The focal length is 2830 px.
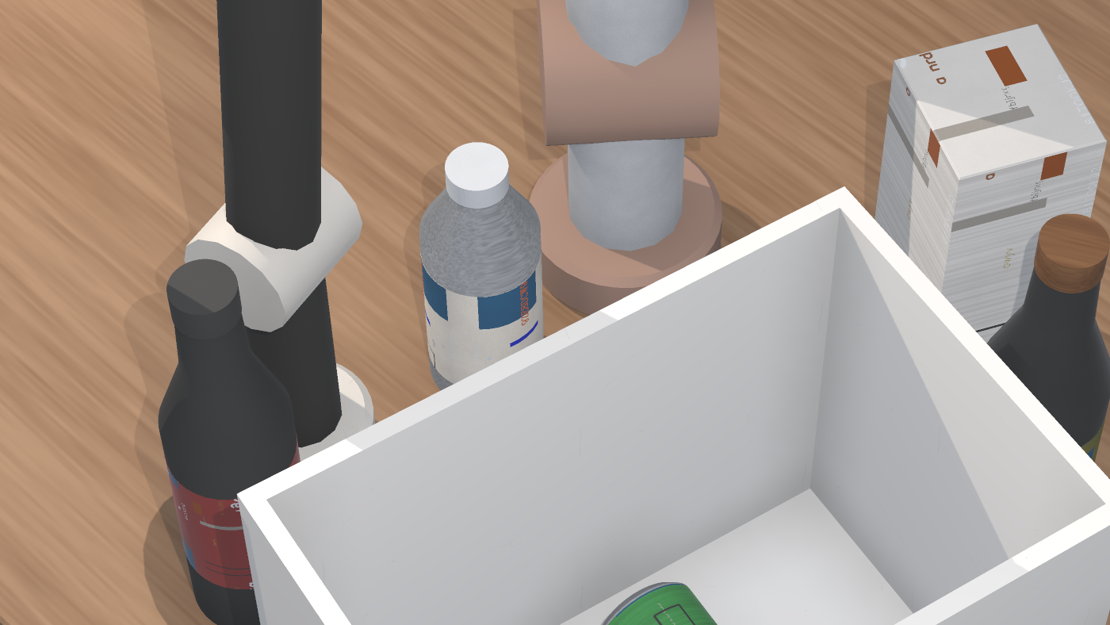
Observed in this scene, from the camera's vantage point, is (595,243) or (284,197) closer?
(284,197)

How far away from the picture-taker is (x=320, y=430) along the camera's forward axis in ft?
4.50

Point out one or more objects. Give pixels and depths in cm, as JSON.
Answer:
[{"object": "bottle", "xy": [220, 435], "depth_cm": 123.4}]

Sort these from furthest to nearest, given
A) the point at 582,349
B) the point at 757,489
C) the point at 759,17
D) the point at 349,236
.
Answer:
the point at 759,17
the point at 757,489
the point at 349,236
the point at 582,349

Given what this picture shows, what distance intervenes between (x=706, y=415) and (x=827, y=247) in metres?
0.10

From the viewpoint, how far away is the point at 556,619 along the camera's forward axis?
52.99 inches

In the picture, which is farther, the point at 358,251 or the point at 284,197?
the point at 358,251

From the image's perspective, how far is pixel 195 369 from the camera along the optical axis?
3.976 feet

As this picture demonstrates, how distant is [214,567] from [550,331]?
0.796 ft

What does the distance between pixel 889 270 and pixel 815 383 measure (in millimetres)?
128

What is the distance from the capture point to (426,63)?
62.14 inches

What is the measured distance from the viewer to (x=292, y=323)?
1300 mm

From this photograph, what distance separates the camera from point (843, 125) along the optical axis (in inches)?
60.87

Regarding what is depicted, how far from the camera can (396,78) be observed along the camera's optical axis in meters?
1.57

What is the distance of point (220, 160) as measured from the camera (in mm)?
1536

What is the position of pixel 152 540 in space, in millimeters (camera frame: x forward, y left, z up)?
(1387, 197, -112)

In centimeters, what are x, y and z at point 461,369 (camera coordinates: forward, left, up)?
(141.0, 4.7, -2.8)

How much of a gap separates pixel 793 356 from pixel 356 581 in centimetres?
23.0
